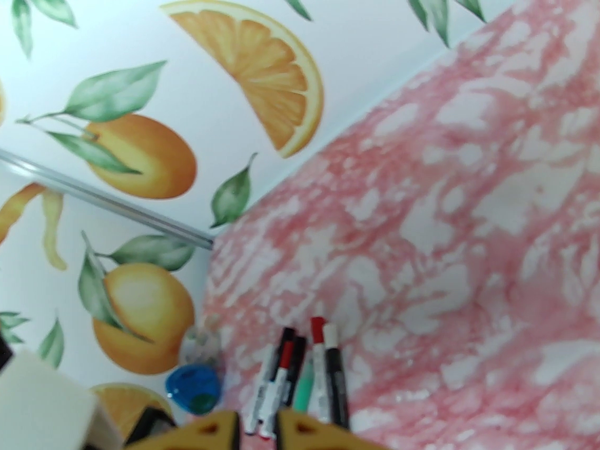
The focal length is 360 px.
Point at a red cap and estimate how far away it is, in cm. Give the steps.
Location: (316, 321)
Edge pixels: (318, 316), (318, 343)
Apparent size = 343 - 316 = 27 px
Actual size: about 3.3 cm
Depth = focal length * actual size / apparent size = 360 * 3.3 / 27 = 44.0 cm
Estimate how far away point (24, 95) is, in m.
0.530
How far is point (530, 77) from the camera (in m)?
0.246
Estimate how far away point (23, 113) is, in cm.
57.5
